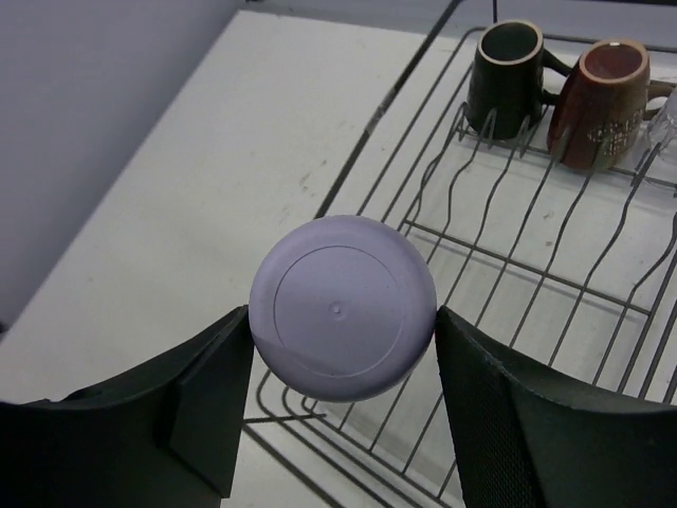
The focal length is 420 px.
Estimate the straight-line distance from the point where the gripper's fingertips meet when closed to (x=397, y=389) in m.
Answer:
0.23

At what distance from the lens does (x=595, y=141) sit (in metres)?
0.32

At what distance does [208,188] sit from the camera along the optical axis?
0.53 meters

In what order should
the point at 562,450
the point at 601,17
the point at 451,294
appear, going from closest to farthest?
the point at 562,450 < the point at 451,294 < the point at 601,17

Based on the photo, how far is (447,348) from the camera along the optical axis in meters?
0.13

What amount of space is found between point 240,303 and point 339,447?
18.1 cm

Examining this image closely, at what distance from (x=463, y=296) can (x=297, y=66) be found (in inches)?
15.40

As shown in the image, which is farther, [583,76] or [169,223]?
[169,223]

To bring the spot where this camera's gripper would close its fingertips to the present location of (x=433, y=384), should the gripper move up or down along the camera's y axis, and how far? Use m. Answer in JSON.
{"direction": "down", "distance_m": 0.086}

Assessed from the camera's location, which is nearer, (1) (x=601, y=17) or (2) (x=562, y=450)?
(2) (x=562, y=450)

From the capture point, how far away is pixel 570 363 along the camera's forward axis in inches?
12.59

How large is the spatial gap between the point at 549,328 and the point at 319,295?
28.1cm

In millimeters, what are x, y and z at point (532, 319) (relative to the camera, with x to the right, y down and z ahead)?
(153, 48, 342)

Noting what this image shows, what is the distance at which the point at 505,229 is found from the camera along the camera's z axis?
0.38m

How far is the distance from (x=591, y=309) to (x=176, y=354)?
0.33 meters

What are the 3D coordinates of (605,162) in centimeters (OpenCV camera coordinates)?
(21.0, -8.0, 33.5)

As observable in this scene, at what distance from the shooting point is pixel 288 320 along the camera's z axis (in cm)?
11.8

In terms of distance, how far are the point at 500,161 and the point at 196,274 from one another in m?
0.35

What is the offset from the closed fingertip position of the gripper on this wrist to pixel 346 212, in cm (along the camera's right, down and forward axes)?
(0.1, -6.9, 29.5)

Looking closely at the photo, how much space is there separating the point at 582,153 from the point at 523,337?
0.512 feet

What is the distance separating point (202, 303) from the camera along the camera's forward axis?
1.522 feet

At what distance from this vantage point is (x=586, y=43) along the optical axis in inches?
16.57

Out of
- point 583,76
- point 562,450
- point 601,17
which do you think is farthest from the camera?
point 601,17

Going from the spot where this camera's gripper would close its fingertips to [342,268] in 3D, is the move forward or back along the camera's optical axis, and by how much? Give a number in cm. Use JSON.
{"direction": "back", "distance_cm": 3.4}

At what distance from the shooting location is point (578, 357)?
32.0 centimetres

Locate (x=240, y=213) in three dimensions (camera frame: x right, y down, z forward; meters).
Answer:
(-0.126, -0.056, 0.494)

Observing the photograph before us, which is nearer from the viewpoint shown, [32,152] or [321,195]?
[321,195]
